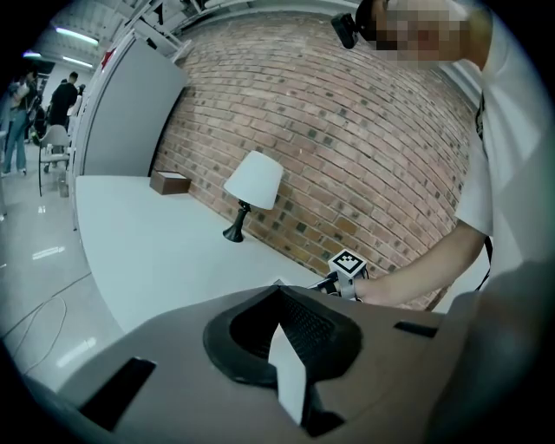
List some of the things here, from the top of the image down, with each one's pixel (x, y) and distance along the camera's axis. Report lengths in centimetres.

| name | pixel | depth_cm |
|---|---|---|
| brown tissue box | [164, 182] | 52.0 |
| white table lamp | [255, 182] | 43.3 |

